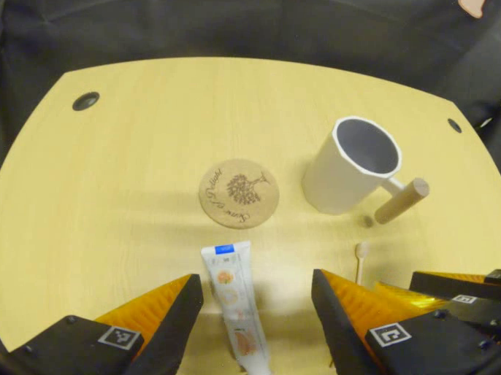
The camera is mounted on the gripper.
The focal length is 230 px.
Which lies at a shorter distance from the camera: the white toothpaste tube or the round cork coaster?
the white toothpaste tube
Compute the depth of the cup in camera coordinates.
approx. 20.3 cm
What's the actual width across the round cork coaster?
approx. 8.9 cm
